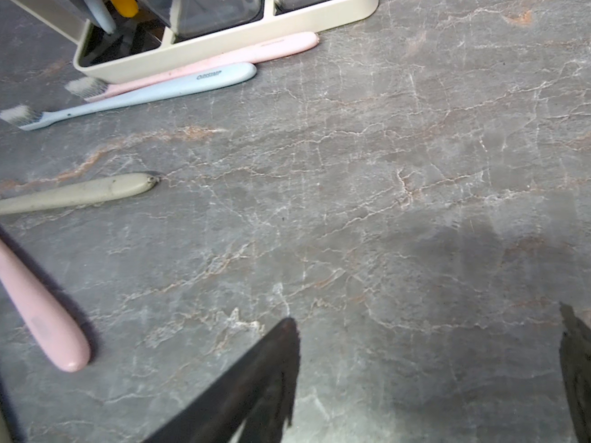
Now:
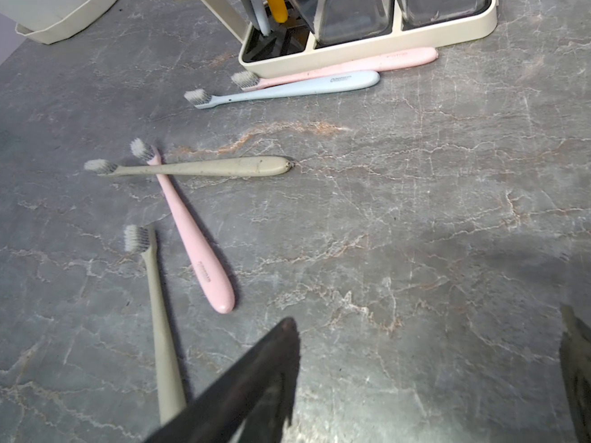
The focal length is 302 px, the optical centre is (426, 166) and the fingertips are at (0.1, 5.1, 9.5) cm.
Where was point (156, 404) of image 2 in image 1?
out of view
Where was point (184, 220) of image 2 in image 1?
[11, 270]
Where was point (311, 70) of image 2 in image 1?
[173, 69]
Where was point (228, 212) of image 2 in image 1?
[76, 249]
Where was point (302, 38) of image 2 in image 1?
[159, 32]
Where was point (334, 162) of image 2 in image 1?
[209, 169]
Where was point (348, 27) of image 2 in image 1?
[212, 16]
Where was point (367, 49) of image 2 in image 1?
[237, 38]
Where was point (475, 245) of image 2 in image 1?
[369, 230]
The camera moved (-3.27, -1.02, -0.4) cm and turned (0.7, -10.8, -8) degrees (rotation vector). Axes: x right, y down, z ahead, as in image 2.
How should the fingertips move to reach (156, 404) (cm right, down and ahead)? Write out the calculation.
Same point in image 1: out of view, so can't triangulate
Estimated depth: about 18.2 cm
Right of the camera: about -16.3 cm
Down from the camera: about 13.4 cm
Offset = (right, down, depth) - fingertips = (-16.3, 13.4, 18.2) - (0.1, 5.1, 9.5) = (-16.4, 8.3, 8.7) cm
Between the fingers? no
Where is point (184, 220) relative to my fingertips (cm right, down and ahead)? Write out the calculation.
Same point in image 1: (11, 270)
Lens distortion: small
With the camera's turn undone = (11, 270) rotated by (-0.7, 10.8, 8) degrees = (134, 209)
Parallax in x = 134 - 184 = -50 px
Pixels from centre = 134 - 426 = -292 px
Depth = (focal length * move right - pixels from centre * move ahead) / parallax = (302 * (-3.27) - (-292) * (-0.4)) / (-50) = (-987.54 - 116.8) / (-50) = -1104.34 / (-50) = 22.1 cm
Right of the camera: about -17.8 cm
Down from the camera: about 3.7 cm
Offset = (right, down, depth) - fingertips = (-17.8, 3.7, 22.1) - (0.1, 5.1, 9.5) = (-17.9, -1.4, 12.6) cm
Between the fingers? no
